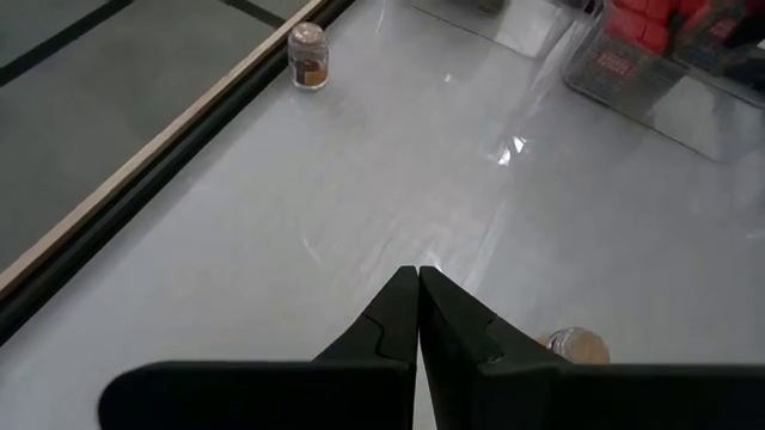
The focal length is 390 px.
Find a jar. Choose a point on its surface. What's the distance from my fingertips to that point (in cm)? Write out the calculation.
Where the fingertips would meet: at (420, 285), depth ~ 11.0 cm
Jar: at (306, 41), depth ~ 37.6 cm
Ahead = object depth - fingertip depth = 37.6 - 11.0 = 26.6 cm
Right of the fingertips ~ -8.6 cm
Down from the fingertips ~ -19.2 cm
Straight-line distance = sqrt(ahead**2 + right**2 + down**2) = sqrt(26.6**2 + (-8.6)**2 + (-19.2)**2) = 33.9 cm
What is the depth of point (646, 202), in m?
0.417
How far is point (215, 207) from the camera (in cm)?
34.5
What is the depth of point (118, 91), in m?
1.412
